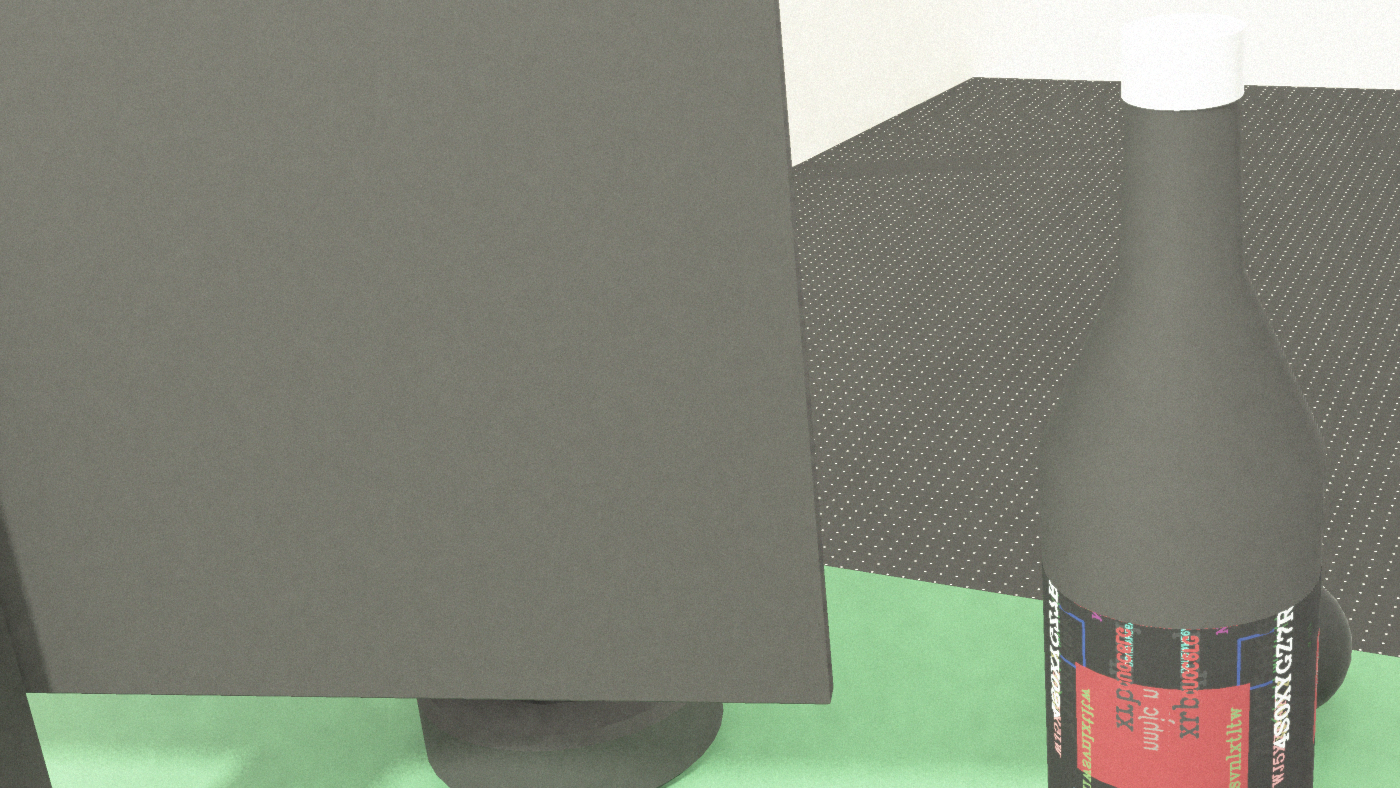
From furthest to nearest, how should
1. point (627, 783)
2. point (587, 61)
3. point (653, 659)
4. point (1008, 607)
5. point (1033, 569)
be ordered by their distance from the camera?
point (1033, 569)
point (1008, 607)
point (627, 783)
point (653, 659)
point (587, 61)

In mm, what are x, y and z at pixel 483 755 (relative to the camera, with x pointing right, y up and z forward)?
(-80, -134, 693)

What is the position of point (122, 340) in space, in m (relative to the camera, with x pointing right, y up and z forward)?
(-0.158, 0.015, 0.513)

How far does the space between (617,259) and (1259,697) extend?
208mm

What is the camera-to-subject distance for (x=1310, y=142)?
14.634ft

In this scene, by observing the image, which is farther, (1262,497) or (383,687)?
(383,687)

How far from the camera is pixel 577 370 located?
1.616 ft

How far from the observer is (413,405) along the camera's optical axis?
505mm

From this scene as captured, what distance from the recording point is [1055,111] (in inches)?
193.39

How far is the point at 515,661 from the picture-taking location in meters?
0.534

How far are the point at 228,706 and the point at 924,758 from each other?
0.971 ft

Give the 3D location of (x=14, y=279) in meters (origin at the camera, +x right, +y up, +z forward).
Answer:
(-0.187, 0.031, 0.511)

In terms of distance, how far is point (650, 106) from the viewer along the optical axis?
460mm

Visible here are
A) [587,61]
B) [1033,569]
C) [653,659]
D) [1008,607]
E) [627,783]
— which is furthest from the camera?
[1033,569]

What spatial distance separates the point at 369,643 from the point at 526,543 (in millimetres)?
61

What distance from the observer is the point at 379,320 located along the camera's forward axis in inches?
19.55

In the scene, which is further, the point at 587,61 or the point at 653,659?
the point at 653,659

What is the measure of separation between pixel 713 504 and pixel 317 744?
32.2 cm

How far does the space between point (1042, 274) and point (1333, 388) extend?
774 millimetres

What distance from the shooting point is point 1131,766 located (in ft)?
1.696

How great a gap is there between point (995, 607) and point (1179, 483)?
0.334 meters

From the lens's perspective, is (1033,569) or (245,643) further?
(1033,569)

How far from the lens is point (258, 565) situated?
0.536 meters
